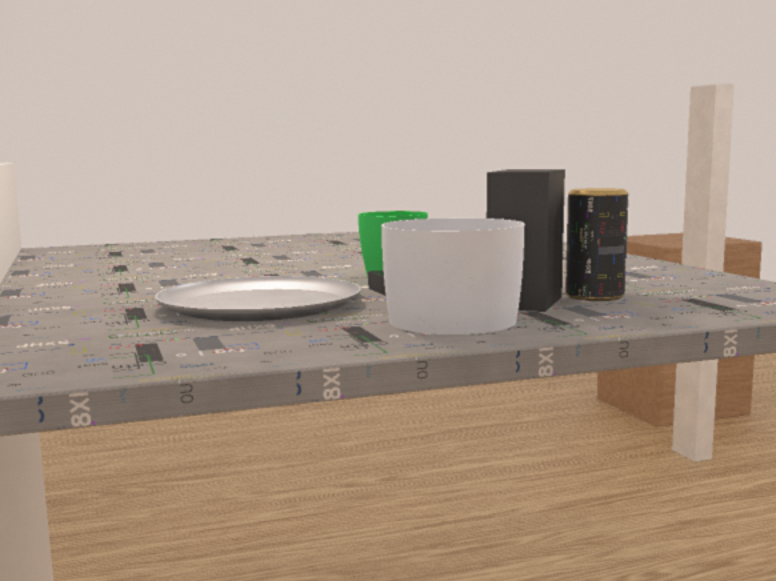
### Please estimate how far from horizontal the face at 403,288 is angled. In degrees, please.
approx. 85°

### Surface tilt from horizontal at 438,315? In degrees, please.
approx. 84°

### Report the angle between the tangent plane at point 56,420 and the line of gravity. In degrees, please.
approx. 0°

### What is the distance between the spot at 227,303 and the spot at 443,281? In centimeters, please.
approx. 28.8cm

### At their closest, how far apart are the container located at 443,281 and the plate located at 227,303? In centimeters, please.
approx. 5.2cm

